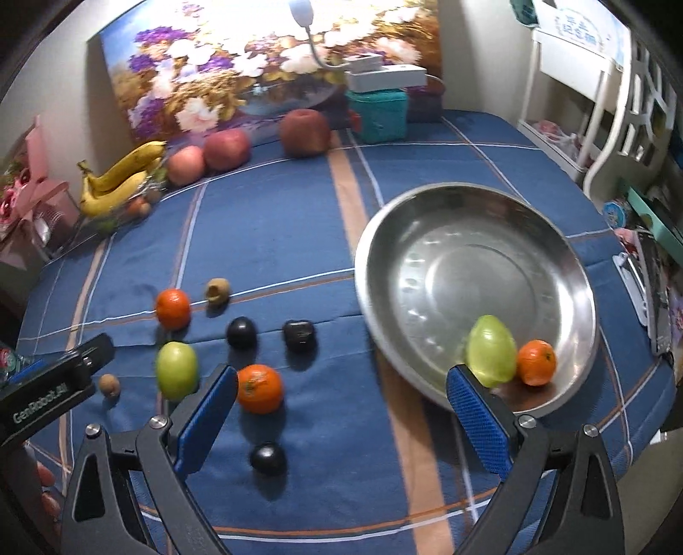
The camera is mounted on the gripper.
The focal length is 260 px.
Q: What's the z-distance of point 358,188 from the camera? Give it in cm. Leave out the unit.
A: 28.5
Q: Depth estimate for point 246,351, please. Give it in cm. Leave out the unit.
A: 20.3
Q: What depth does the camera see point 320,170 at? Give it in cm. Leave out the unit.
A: 31.4
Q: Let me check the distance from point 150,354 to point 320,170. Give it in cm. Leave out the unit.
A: 29.4
